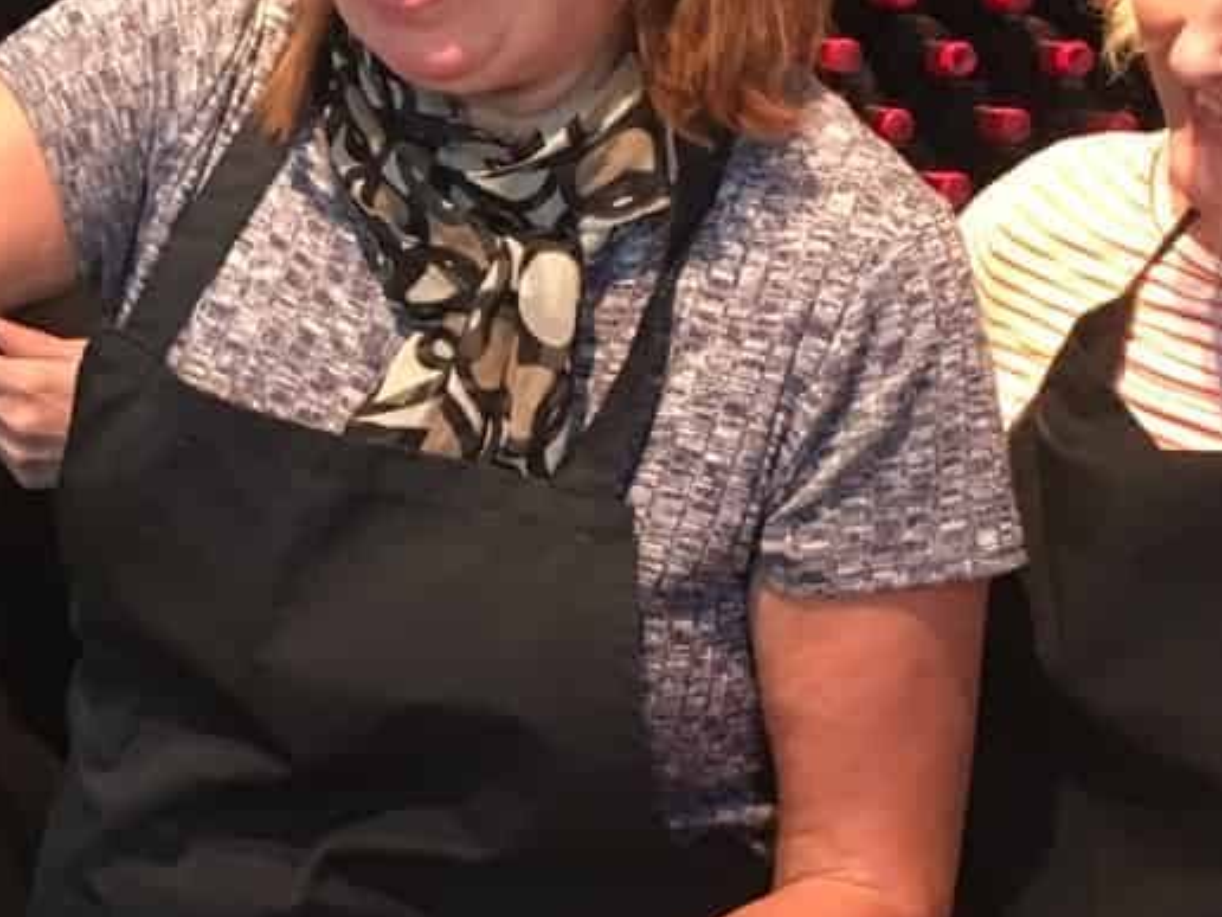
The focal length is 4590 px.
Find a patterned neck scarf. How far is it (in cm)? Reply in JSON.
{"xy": [489, 252], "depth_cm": 214.4}
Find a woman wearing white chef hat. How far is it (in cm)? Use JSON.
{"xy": [417, 387], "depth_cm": 213.1}
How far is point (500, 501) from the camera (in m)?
2.095
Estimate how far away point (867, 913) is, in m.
2.048
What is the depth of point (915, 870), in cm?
206.8
